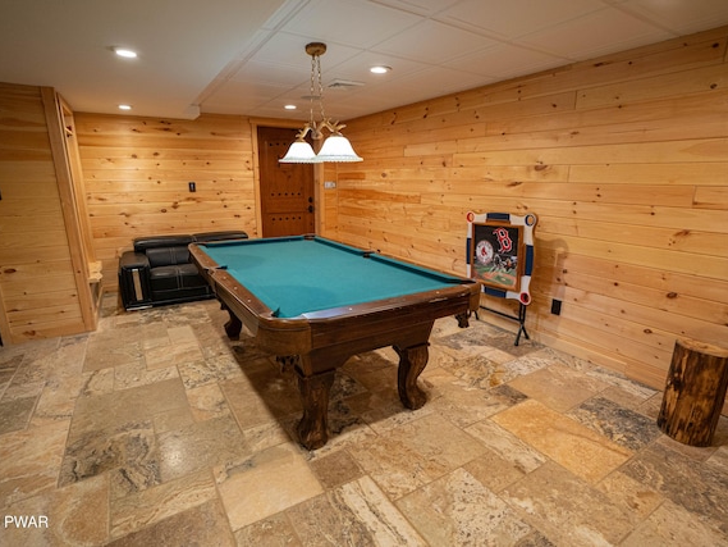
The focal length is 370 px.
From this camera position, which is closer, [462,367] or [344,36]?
[344,36]

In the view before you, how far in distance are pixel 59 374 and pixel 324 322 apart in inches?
98.2

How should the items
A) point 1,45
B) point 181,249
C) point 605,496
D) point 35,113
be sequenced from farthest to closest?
1. point 181,249
2. point 35,113
3. point 1,45
4. point 605,496

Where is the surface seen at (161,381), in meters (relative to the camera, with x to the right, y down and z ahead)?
(-1.50, 0.80, 2.76)

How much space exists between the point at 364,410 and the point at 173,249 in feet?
11.7

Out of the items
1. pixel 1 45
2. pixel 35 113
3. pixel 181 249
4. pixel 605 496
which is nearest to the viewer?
pixel 605 496

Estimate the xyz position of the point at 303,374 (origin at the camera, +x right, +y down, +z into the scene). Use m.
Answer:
(-0.32, 0.54, 2.00)

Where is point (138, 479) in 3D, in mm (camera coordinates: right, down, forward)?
(-1126, 1030, 1862)

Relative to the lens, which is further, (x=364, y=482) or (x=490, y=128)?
(x=490, y=128)

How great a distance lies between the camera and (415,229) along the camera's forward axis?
4.75 meters

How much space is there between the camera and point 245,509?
5.57 feet

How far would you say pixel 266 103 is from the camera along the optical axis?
4467mm

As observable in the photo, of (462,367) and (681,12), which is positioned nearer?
(681,12)

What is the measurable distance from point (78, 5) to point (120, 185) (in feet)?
11.7

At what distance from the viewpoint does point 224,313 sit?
415 centimetres

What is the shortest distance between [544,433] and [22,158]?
454 centimetres

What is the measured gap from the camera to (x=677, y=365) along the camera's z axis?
86.3 inches

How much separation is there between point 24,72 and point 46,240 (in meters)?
1.39

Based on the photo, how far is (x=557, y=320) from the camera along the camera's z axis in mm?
3290

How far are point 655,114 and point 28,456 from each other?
4318 mm

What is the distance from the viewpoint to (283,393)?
2.61 m

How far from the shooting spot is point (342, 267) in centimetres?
284

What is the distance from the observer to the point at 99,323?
12.7 feet
